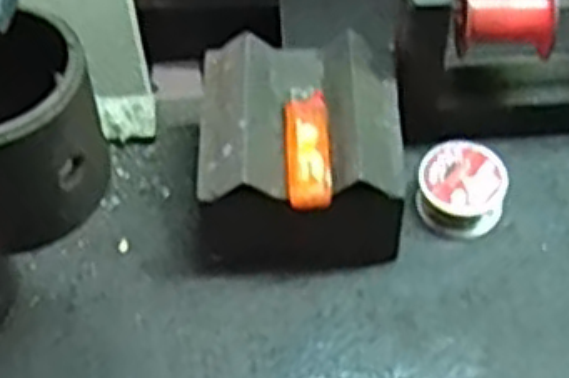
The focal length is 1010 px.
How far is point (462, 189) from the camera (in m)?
0.63
